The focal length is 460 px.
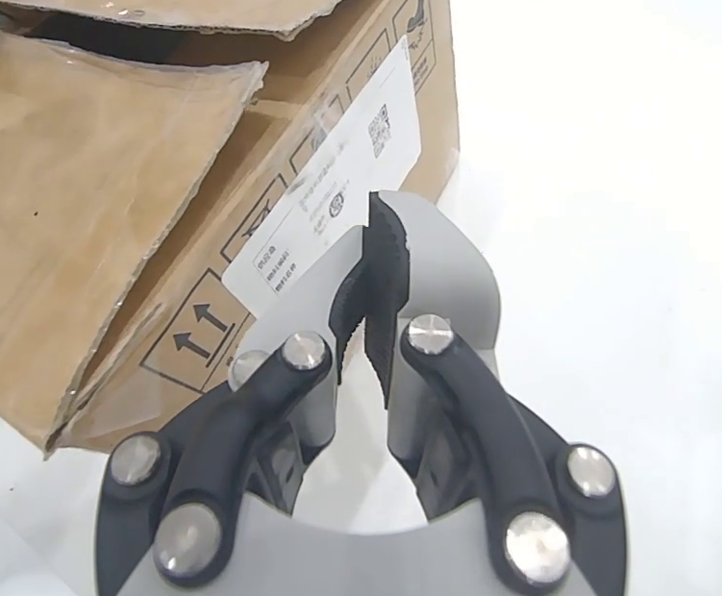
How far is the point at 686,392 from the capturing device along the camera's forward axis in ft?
0.760

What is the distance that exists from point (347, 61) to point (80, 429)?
0.464 feet

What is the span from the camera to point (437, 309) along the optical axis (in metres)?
0.096

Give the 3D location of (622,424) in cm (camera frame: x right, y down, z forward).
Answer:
(12.8, 6.3, 23.3)

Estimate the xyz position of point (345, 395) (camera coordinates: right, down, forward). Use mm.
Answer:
(-11, 54, 269)

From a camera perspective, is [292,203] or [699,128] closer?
[292,203]

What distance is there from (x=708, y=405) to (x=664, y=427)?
25 millimetres

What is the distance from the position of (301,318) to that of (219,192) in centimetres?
6.8

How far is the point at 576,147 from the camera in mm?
299

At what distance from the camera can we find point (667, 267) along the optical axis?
0.841ft

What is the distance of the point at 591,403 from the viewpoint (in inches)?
9.44

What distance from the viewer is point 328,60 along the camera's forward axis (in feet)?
0.507

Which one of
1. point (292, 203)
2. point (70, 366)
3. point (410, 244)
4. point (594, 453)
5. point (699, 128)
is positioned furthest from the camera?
point (699, 128)

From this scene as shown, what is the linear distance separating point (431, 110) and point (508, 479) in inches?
8.27

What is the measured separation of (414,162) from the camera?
0.802 ft

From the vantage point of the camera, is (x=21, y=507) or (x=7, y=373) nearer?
(x=7, y=373)

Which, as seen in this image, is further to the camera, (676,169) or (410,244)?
(676,169)

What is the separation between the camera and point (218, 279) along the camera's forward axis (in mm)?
151

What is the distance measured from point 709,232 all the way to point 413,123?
0.190 meters

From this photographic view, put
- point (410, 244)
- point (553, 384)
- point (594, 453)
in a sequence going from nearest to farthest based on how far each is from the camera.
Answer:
point (594, 453) < point (410, 244) < point (553, 384)

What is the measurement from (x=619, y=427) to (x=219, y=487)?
8.82 inches

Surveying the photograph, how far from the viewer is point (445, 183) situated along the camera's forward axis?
0.301 m

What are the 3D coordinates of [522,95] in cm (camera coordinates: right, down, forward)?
(11.9, -15.1, 32.6)
